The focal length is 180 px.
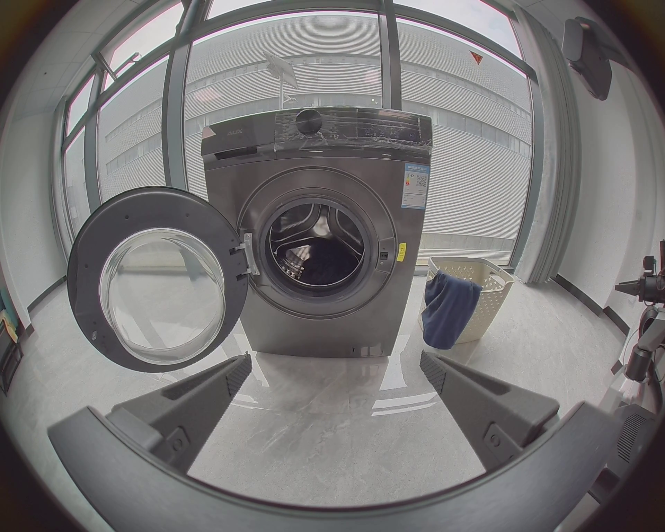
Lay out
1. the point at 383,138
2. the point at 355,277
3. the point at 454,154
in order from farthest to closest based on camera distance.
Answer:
1. the point at 454,154
2. the point at 355,277
3. the point at 383,138

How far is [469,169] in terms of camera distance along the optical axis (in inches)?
40.69

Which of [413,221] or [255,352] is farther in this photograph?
[255,352]

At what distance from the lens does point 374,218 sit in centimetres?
44.6

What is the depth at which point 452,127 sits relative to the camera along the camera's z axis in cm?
90.8

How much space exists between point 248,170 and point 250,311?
45.2cm

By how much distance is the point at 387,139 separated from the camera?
341 millimetres

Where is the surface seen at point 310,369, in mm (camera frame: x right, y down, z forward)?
(-86, 412, 655)

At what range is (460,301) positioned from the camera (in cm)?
55.5

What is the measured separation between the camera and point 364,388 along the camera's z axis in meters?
0.575

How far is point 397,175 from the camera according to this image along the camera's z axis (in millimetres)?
385

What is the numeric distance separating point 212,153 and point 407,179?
1.605 feet

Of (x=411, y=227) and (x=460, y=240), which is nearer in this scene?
(x=411, y=227)

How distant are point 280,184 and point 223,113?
3.646 ft

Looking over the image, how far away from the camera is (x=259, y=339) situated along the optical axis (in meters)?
0.655

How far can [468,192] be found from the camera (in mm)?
1111

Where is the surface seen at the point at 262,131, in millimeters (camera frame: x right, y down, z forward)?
(-160, -311, 341)

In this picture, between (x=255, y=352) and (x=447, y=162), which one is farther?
(x=447, y=162)

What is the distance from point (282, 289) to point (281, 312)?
0.092m

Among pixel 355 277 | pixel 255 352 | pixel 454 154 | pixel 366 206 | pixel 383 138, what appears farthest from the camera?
pixel 454 154

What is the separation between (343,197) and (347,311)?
1.154 feet

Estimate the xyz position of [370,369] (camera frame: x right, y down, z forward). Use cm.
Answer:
(15.6, 41.5, 64.8)

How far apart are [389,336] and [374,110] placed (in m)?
0.696
